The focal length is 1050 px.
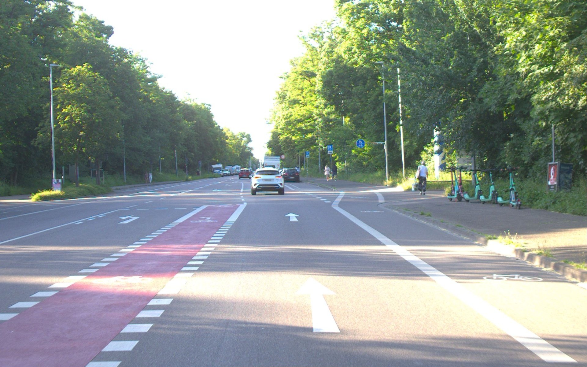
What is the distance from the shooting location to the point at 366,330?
9871 millimetres

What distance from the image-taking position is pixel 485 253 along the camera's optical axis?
1860 cm

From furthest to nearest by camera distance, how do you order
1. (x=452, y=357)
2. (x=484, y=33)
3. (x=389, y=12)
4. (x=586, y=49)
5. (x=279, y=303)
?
1. (x=389, y=12)
2. (x=484, y=33)
3. (x=586, y=49)
4. (x=279, y=303)
5. (x=452, y=357)

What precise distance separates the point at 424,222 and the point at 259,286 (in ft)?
51.0

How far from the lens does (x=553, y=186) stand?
3270 centimetres

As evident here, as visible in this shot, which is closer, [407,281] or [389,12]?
[407,281]

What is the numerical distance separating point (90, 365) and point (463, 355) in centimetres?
302

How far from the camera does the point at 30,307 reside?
11.6 metres

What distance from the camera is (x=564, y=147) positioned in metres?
30.9

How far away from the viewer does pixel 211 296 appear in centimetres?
1245

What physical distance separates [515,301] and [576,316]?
1.28m

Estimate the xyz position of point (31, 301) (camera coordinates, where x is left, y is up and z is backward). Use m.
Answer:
(3.01, -1.40, -12.12)

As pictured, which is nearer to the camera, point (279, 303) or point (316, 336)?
point (316, 336)

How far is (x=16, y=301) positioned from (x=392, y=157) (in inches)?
2693

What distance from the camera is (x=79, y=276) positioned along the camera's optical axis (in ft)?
48.9

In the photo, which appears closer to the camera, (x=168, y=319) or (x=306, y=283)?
(x=168, y=319)

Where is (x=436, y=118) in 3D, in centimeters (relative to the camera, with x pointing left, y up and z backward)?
(-556, 235, -4029)

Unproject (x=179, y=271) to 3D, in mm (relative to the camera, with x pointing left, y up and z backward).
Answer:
(1657, -1340, -15474)

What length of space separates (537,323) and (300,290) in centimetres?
358

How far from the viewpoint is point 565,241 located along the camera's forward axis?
1930 cm

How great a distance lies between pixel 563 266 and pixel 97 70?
6092 cm

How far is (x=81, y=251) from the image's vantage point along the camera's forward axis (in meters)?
19.5

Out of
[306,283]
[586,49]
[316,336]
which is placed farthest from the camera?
[586,49]
